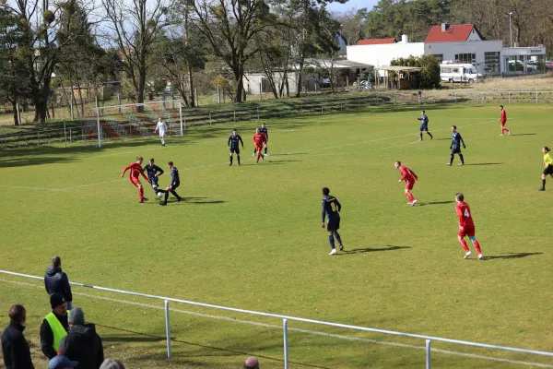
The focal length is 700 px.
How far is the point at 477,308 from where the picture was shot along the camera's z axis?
45.5 ft

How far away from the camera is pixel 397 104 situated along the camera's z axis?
75188 mm

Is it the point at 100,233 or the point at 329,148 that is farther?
the point at 329,148

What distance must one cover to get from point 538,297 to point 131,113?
155 ft

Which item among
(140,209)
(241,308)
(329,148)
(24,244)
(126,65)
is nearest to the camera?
(241,308)

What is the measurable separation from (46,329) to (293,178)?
22507 mm

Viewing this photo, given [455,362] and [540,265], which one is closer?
[455,362]

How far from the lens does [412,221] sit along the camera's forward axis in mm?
21828

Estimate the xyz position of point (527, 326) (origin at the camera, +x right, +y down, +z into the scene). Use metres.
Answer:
(4.61, 2.60, 12.77)

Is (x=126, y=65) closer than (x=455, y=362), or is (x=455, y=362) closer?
(x=455, y=362)

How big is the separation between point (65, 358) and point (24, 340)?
5.12 feet

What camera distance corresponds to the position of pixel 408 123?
178ft

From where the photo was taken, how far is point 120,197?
28.8 meters

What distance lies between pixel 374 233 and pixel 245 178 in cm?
1231

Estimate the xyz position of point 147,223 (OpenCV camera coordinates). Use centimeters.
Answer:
(-438, 132, 2348)

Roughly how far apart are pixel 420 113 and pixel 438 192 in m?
38.0

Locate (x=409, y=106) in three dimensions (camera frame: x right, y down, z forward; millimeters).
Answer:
(13820, -8082, 72125)

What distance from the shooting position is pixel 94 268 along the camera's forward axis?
59.9 feet

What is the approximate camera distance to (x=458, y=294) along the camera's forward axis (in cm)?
1481

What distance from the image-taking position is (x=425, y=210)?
23297 mm

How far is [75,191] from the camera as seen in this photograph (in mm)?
31078

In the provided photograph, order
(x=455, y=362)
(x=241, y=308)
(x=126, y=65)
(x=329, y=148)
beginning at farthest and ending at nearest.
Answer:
(x=126, y=65), (x=329, y=148), (x=241, y=308), (x=455, y=362)

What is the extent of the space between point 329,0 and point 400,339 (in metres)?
71.4
